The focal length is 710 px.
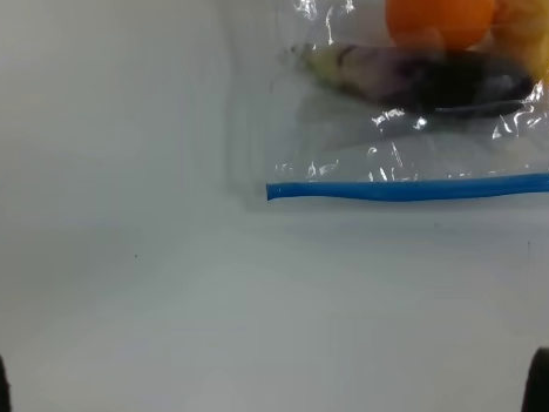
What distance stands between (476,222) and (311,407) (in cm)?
16.8

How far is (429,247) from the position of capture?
452 mm

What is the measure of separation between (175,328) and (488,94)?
26.3cm

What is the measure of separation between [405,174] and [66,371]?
24.8 cm

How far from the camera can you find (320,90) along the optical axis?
0.50 meters

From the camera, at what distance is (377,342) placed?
0.41 metres

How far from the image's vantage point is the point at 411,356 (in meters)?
0.41

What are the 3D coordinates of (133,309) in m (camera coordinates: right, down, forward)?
(-0.081, 0.059, 0.405)

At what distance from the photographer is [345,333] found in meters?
0.41

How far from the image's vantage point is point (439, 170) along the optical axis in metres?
0.49

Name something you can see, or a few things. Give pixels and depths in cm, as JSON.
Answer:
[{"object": "bag", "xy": [434, 120], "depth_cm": 50.1}]

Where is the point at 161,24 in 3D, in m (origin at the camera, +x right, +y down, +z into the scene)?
(-0.081, -0.130, 0.513)

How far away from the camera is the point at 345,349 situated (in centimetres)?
40.8

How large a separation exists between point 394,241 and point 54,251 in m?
0.21

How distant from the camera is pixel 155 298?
16.11 inches
